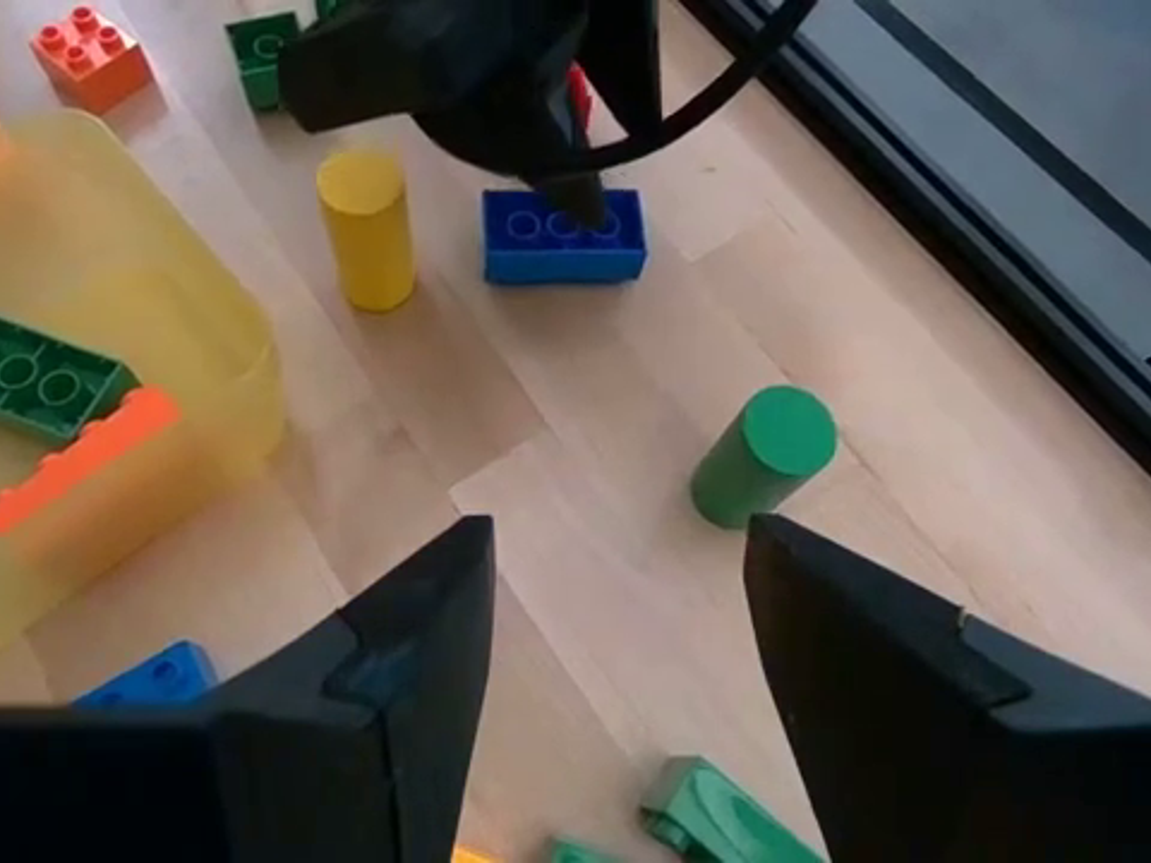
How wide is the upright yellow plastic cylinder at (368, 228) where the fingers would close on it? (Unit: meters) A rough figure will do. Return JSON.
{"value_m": 0.03}
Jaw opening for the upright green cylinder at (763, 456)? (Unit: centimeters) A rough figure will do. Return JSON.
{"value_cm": 3}
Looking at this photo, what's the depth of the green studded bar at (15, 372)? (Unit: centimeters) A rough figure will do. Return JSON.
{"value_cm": 27}
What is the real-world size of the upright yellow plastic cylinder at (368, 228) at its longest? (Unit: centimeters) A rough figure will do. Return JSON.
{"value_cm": 6}
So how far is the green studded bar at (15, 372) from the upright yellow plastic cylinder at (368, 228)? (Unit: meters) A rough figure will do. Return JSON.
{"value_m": 0.13}
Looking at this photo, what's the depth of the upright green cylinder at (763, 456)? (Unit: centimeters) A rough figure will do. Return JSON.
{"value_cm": 24}
